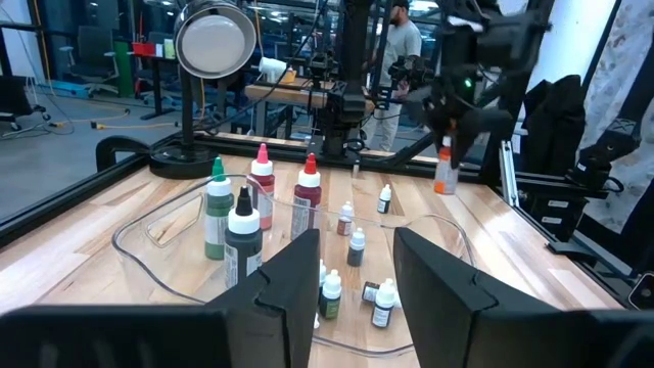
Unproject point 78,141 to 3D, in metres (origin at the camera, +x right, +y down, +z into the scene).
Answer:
(-2.383, -0.436, 3.099)

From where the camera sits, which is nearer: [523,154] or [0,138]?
[523,154]

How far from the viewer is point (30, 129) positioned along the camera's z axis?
322.5 centimetres

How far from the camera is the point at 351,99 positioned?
0.691 m

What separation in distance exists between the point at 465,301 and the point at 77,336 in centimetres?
5.9

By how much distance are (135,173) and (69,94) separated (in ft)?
15.398

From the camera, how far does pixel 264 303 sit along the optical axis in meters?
0.061

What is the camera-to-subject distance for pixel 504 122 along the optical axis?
18.04 inches

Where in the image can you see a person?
(401, 46)

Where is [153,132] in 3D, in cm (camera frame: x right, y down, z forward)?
(-185.1, -58.1, 346.0)

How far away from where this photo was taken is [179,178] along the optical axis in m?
0.605

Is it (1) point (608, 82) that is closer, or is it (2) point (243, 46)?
(2) point (243, 46)

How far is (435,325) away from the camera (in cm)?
7.5

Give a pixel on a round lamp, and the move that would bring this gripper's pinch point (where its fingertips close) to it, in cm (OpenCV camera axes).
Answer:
(216, 42), offset (-19.2, -25.1, 41.6)

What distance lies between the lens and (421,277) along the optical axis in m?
0.081

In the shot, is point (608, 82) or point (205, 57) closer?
point (205, 57)

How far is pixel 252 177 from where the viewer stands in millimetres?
446

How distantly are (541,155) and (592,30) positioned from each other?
1724 millimetres

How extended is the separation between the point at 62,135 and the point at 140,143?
3.425m
